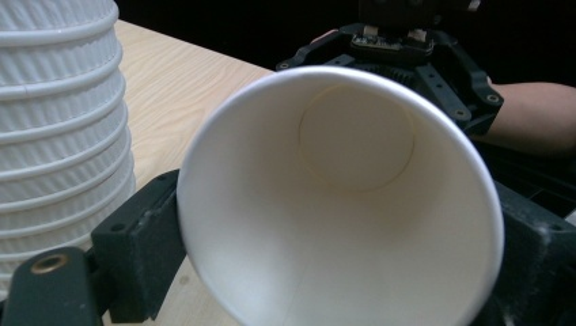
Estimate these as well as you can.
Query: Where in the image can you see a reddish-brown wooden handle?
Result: not found
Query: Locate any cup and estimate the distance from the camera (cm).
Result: 340,203, 11.7 cm
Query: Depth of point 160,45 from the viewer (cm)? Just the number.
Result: 48.4
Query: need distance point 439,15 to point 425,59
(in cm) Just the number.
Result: 2.5
